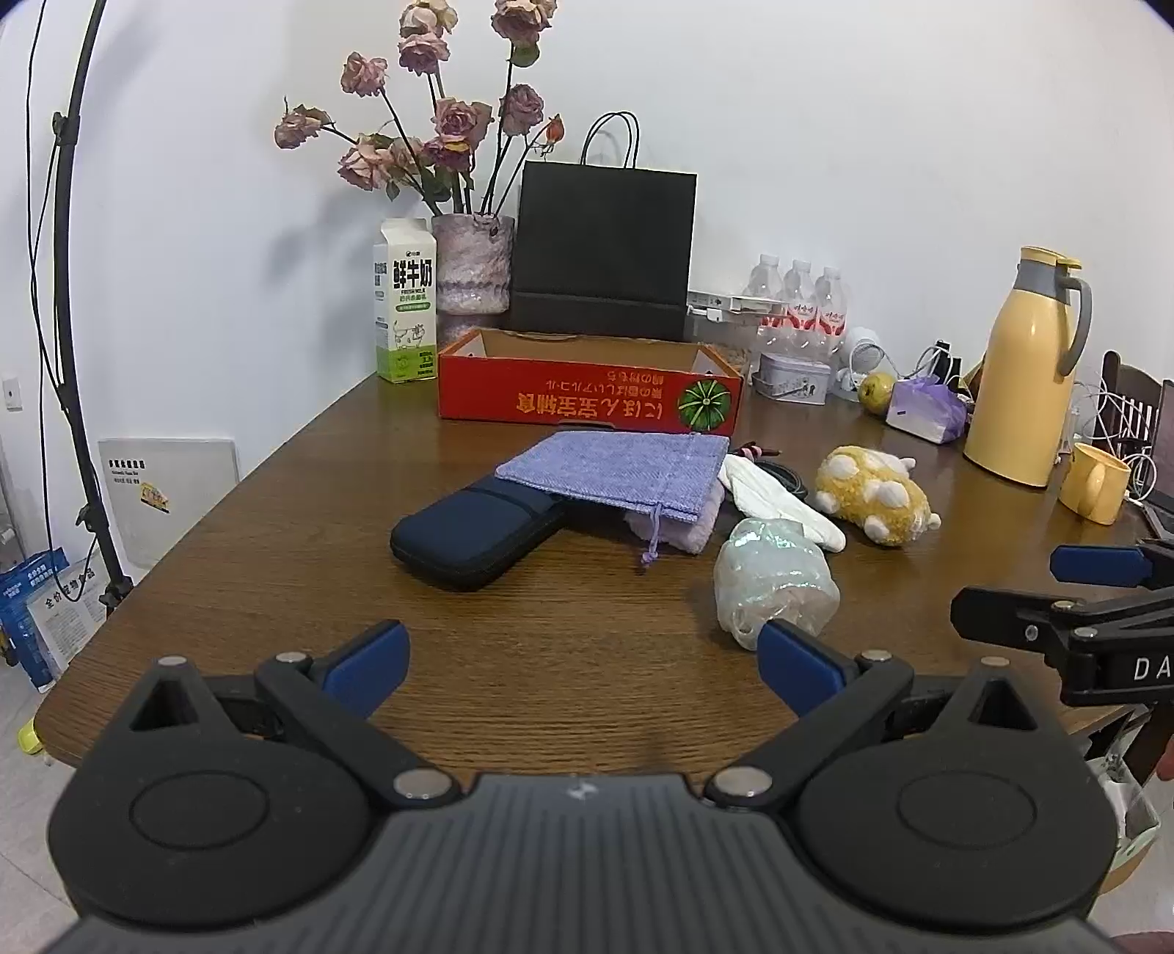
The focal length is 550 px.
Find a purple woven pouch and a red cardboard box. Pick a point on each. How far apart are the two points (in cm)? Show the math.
Purple woven pouch: pixel (658, 475), depth ≈ 35.0 cm
Red cardboard box: pixel (495, 376), depth ≈ 55.0 cm
Gap in the image plane ≈ 17.5 cm
Depth gap = 55.0 - 35.0 = 20.0 cm
Straight-line distance = √(gap in the image plane² + depth gap²) = √(17.5² + 20.0²) = 26.6 cm
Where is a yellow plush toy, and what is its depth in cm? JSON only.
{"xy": [866, 488], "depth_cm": 37.6}
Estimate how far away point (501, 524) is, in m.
0.318
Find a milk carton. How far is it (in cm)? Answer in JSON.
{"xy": [405, 256], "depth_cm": 66.0}
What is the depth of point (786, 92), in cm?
70.8
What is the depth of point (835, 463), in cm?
39.5
